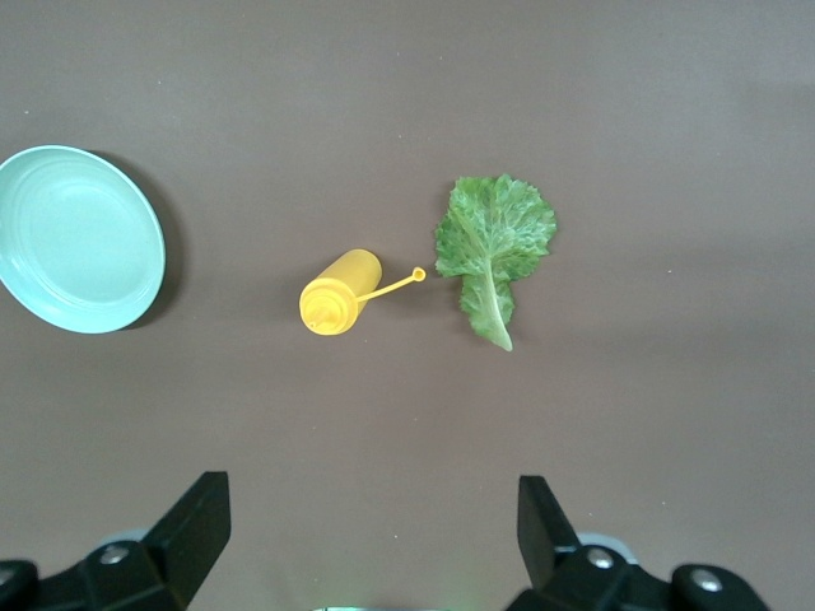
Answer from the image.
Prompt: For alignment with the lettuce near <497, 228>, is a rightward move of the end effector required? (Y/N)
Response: Y

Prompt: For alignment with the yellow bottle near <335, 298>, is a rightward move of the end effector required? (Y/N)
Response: N

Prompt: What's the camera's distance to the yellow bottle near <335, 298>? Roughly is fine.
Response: 0.38 meters

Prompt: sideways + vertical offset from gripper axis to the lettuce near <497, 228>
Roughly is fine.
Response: right by 0.10 meters / up by 0.10 meters

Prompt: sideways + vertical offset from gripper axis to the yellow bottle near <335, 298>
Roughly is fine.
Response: left by 0.04 meters / up by 0.04 meters

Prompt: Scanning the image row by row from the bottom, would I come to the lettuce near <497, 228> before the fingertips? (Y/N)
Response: N

